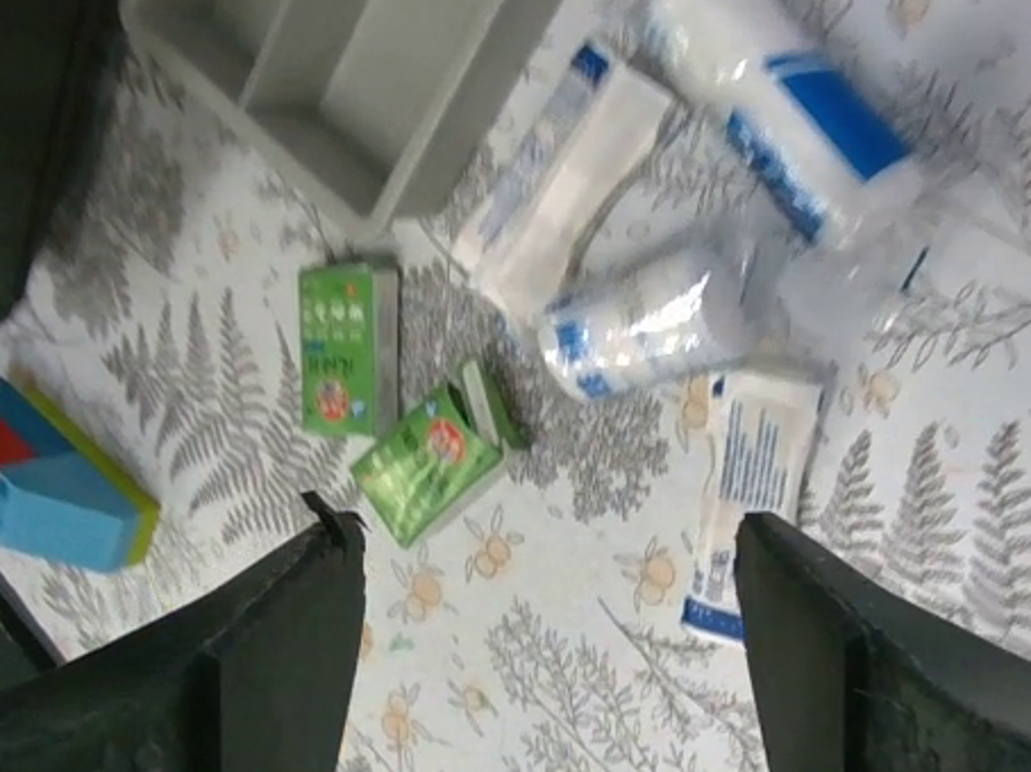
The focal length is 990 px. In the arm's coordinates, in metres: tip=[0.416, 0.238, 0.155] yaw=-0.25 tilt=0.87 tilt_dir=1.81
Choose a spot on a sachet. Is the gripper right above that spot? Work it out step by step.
Sachet: pixel (750, 459)
Going straight down, the gripper lands at: (807, 419)
Gap right in the picture ≈ -0.015 m
Gap up in the picture ≈ -0.012 m
Picture right, in the arm's axes = (cos(yaw), sin(yaw)) = (cos(-0.25), sin(-0.25)) = (0.969, -0.247)
Picture up, in the arm's axes = (-sin(yaw), cos(yaw)) = (0.247, 0.969)
Move = gap right × picture right + gap up × picture up = -0.015 × (0.969, -0.247) + (-0.012) × (0.247, 0.969) = (-0.017, -0.008) m
New position = tip + move = (0.416, 0.238) + (-0.017, -0.008) = (0.399, 0.230) m
Distance to move = √((-0.017)² + (-0.008)²) = 0.019 m
Lined up (within 0.02 m)? 0.019 < 0.02, so yes
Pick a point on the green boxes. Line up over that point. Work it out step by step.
Green boxes: pixel (434, 455)
Going straight down, the gripper lands at: (807, 419)
Gap right in the picture ≈ -0.119 m
Gap up in the picture ≈ -0.017 m
Picture right, in the arm's axes = (cos(yaw), sin(yaw)) = (cos(-0.25), sin(-0.25)) = (0.969, -0.247)
Picture up, in the arm's axes = (-sin(yaw), cos(yaw)) = (0.247, 0.969)
Move = gap right × picture right + gap up × picture up = -0.119 × (0.969, -0.247) + (-0.017) × (0.247, 0.969) = (-0.120, 0.013) m
New position = tip + move = (0.416, 0.238) + (-0.120, 0.013) = (0.296, 0.251) m
Distance to move = √((-0.120)² + 0.013²) = 0.121 m
Lined up to begin with (within 0.02 m)? 0.121 ≥ 0.02, so no
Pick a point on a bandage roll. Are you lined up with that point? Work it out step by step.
Bandage roll: pixel (775, 87)
Going straight down, the gripper lands at: (807, 419)
Gap right in the picture ≈ -0.003 m
Gap up in the picture ≈ 0.086 m
Picture right, in the arm's axes = (cos(yaw), sin(yaw)) = (cos(-0.25), sin(-0.25)) = (0.969, -0.247)
Picture up, in the arm's axes = (-sin(yaw), cos(yaw)) = (0.247, 0.969)
Move = gap right × picture right + gap up × picture up = -0.003 × (0.969, -0.247) + 0.086 × (0.247, 0.969) = (0.018, 0.084) m
New position = tip + move = (0.416, 0.238) + (0.018, 0.084) = (0.434, 0.322) m
Distance to move = √(0.018² + 0.084²) = 0.086 m
Lined up (within 0.02 m)? 0.086 ≥ 0.02, so no
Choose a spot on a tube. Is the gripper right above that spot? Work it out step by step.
Tube: pixel (571, 178)
Going straight down, the gripper lands at: (807, 419)
Gap right in the picture ≈ -0.070 m
Gap up in the picture ≈ 0.069 m
Picture right, in the arm's axes = (cos(yaw), sin(yaw)) = (cos(-0.25), sin(-0.25)) = (0.969, -0.247)
Picture up, in the arm's axes = (-sin(yaw), cos(yaw)) = (0.247, 0.969)
Move = gap right × picture right + gap up × picture up = -0.070 × (0.969, -0.247) + 0.069 × (0.247, 0.969) = (-0.051, 0.084) m
New position = tip + move = (0.416, 0.238) + (-0.051, 0.084) = (0.365, 0.322) m
Distance to move = √((-0.051)² + 0.084²) = 0.098 m
Lined up (within 0.02 m)? 0.098 ≥ 0.02, so no
